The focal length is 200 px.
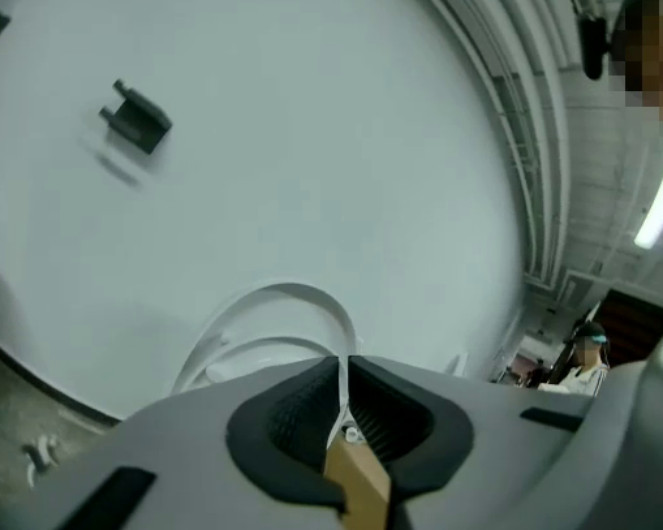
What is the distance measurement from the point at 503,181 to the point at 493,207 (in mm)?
314

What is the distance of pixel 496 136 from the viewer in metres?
1.004

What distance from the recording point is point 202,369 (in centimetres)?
30.1

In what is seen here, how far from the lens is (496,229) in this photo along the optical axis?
1.207 meters

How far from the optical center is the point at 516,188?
4.312ft

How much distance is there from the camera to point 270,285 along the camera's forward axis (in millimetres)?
343

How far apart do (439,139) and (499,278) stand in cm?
142.3

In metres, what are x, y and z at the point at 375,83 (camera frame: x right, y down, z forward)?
(0.147, -0.631, 0.527)

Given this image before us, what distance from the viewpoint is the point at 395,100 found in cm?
57.9

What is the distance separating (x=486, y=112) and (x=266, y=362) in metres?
1.769

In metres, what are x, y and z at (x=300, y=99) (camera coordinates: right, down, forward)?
(-0.087, -0.439, 0.428)

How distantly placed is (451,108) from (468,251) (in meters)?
0.799

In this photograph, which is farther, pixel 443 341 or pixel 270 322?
pixel 443 341

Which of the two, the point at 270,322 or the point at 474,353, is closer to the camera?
the point at 270,322

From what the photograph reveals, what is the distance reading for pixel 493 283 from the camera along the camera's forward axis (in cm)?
137.0

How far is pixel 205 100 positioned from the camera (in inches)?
12.95

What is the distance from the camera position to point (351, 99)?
19.50 inches

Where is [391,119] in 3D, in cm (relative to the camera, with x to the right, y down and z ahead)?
(20.7, -51.7, 58.1)

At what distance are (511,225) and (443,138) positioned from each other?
1.287 m

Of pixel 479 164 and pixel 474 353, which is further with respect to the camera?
pixel 474 353

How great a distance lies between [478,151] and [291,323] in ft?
4.458

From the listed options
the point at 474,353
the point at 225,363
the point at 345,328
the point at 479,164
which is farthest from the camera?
the point at 474,353

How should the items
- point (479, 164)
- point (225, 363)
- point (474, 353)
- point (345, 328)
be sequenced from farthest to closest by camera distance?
point (474, 353), point (479, 164), point (345, 328), point (225, 363)
